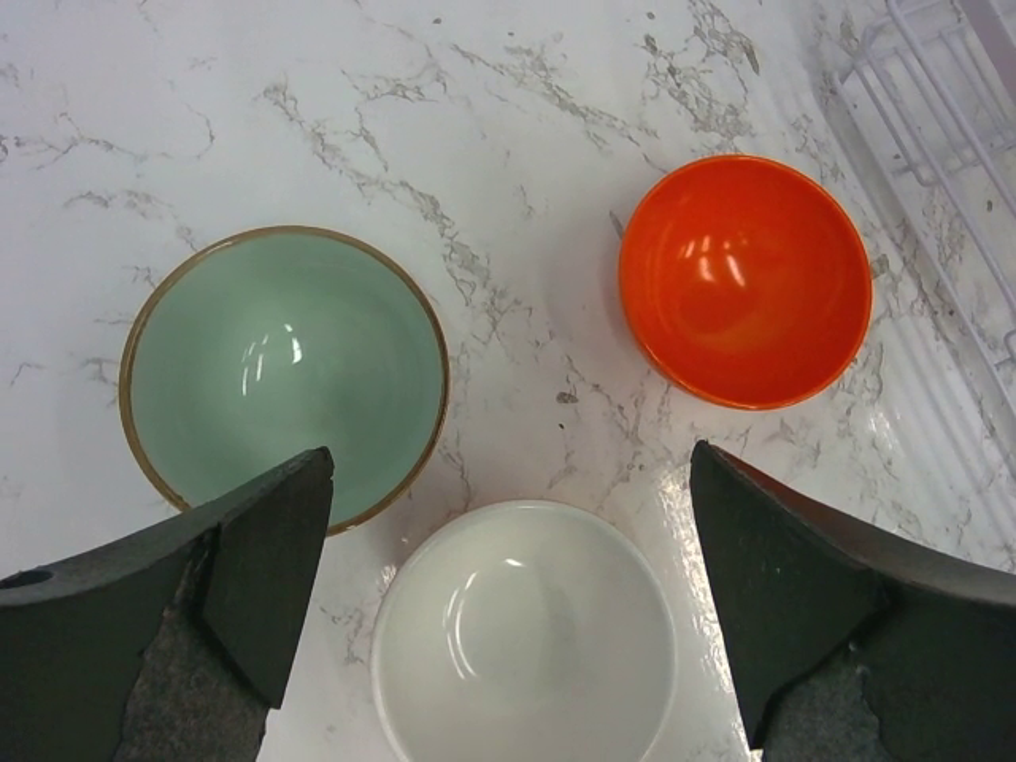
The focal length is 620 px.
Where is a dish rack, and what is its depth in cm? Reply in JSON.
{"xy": [926, 88], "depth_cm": 35.5}
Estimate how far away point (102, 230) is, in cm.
29.5
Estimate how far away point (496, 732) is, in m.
0.255
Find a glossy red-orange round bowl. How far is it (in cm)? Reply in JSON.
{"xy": [746, 277], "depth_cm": 29.7}
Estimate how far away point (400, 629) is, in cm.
24.0
